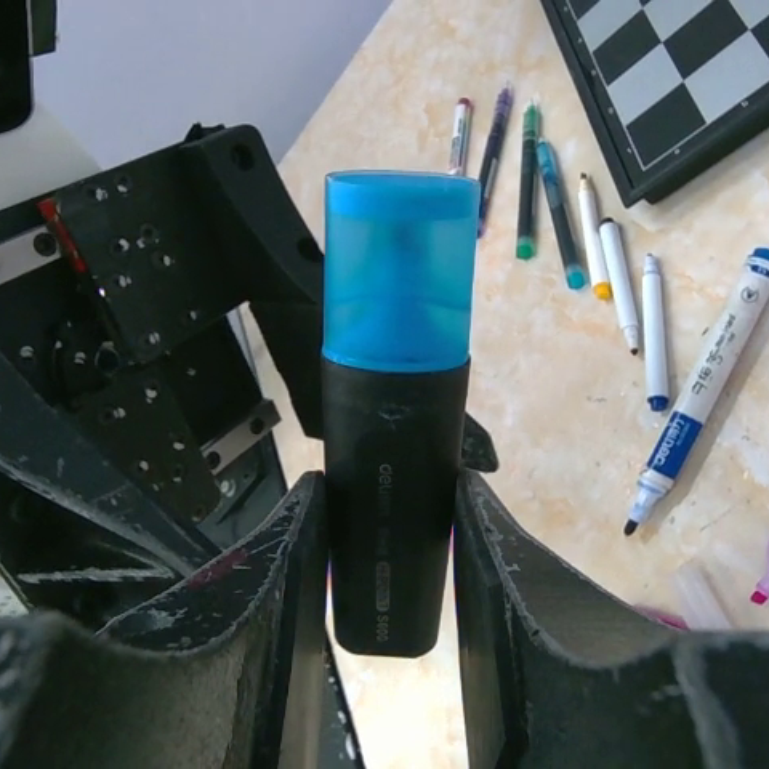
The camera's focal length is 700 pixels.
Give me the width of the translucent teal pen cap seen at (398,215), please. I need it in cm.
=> 2.5 cm.
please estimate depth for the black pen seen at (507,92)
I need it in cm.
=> 49.0 cm.
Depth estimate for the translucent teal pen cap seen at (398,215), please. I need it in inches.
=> 4.4 in.
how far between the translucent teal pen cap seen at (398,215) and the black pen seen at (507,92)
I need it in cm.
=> 42.7 cm.
